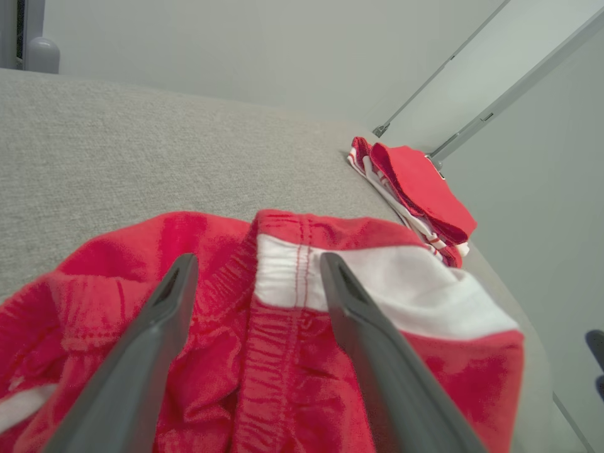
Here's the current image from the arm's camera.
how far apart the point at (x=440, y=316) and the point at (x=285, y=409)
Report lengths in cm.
6.2cm or so.
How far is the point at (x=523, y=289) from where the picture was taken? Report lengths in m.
It's about 0.960m away.
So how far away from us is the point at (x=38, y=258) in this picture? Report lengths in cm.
Close to 11.3cm.
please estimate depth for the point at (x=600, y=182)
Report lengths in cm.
Estimated at 86.8cm.
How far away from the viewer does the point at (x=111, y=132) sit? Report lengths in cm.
I'd say 18.4cm.
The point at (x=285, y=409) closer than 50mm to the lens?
no
